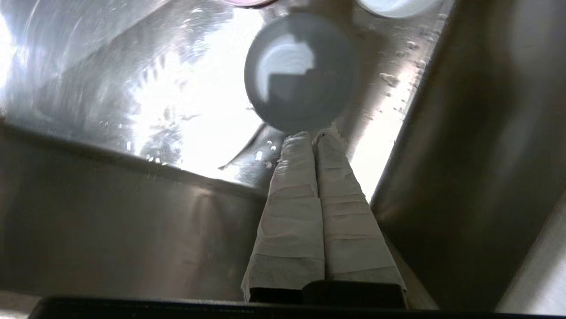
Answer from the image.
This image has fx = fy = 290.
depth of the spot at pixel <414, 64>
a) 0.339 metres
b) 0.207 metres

a) 0.339 metres

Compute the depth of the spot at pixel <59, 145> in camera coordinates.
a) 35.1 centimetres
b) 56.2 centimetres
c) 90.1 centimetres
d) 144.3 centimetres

a) 35.1 centimetres

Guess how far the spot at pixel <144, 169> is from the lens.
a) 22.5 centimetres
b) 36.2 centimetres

b) 36.2 centimetres

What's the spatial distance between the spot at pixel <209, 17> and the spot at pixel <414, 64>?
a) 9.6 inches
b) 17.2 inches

a) 9.6 inches

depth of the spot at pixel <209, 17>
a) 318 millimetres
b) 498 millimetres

a) 318 millimetres

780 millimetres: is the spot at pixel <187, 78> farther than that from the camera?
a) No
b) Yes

a) No

